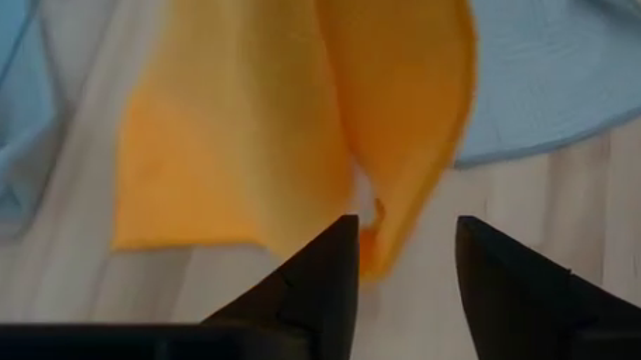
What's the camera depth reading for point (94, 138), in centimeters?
33.9 centimetres
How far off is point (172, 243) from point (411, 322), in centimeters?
17.2 centimetres
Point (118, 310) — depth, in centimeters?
31.4 centimetres
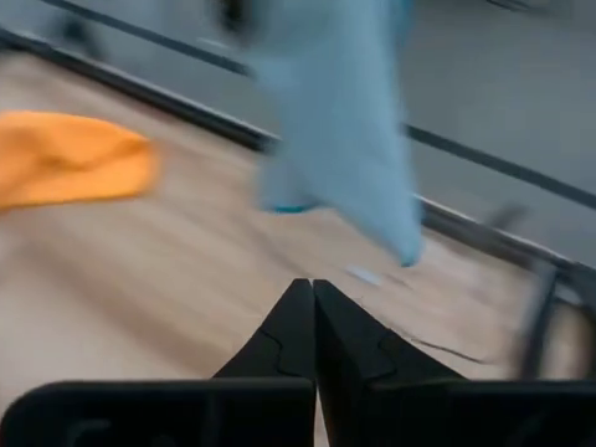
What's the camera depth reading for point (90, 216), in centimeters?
48.2 centimetres
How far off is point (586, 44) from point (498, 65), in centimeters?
37.8 centimetres
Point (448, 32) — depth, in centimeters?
192.5 centimetres
